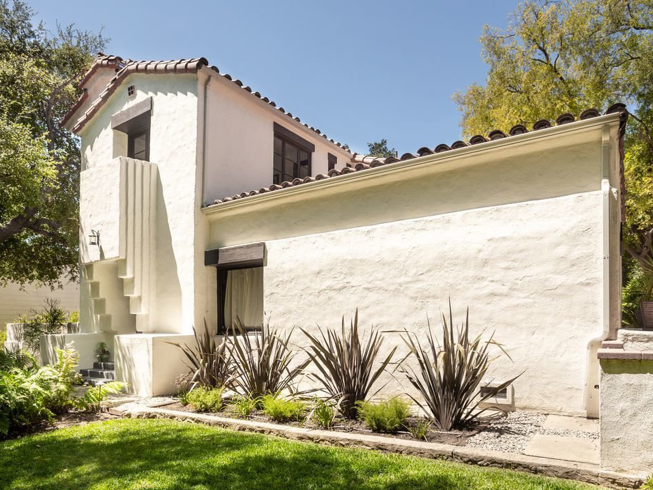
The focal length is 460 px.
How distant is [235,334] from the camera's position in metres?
6.34

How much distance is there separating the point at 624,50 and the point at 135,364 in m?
18.4

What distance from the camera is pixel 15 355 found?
7.20m

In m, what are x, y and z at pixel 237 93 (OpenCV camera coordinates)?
(-1.93, -3.24, 9.75)

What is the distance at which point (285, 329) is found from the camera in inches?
312

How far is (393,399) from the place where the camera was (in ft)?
17.2

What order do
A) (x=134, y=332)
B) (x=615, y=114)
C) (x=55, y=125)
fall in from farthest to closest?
(x=55, y=125) → (x=134, y=332) → (x=615, y=114)

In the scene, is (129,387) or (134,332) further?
(134,332)

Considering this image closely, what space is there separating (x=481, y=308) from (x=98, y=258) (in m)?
7.33

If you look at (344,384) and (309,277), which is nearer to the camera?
(344,384)

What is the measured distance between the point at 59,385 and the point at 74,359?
699mm

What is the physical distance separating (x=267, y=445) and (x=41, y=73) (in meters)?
12.2

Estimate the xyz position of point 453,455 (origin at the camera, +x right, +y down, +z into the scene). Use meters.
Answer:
(1.16, 1.94, 4.25)

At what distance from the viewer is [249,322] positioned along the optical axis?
878cm

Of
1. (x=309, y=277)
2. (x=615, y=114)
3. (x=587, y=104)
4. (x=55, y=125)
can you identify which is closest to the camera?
(x=615, y=114)

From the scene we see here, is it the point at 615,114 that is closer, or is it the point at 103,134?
the point at 615,114

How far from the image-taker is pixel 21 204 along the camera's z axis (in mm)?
10016

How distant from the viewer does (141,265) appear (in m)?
9.01

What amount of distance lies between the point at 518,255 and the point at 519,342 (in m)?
1.07

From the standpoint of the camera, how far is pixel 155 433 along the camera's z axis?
17.4 feet

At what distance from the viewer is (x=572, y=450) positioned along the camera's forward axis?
4.24 m

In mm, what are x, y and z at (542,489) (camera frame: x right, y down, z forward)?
(1639, 1868, 3566)

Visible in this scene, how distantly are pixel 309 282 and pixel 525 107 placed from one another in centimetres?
1395
